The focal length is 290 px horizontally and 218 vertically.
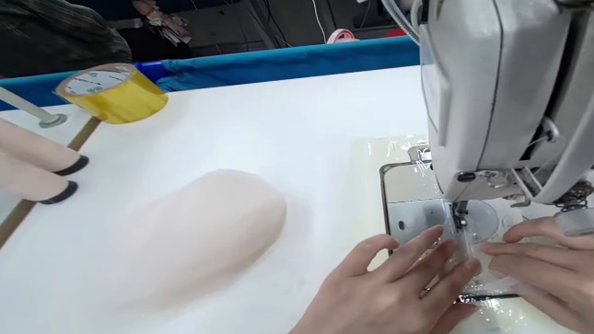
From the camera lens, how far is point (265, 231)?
28.1 cm

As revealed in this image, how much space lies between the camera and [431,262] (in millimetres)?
190

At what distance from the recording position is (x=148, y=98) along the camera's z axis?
0.510 m

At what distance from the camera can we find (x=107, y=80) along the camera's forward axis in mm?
542

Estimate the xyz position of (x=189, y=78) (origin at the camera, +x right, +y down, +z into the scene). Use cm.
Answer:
(-17.1, -20.3, 65.1)

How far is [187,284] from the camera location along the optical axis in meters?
0.282

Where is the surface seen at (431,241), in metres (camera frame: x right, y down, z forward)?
(0.097, 0.073, 0.197)

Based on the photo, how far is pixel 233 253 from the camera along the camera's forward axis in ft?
0.907

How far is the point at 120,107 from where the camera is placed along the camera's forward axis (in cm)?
49.8

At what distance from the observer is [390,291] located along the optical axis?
0.159 m

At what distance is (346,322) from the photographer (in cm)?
15.9

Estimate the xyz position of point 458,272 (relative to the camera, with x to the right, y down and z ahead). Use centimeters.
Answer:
(11.5, 10.4, 18.5)
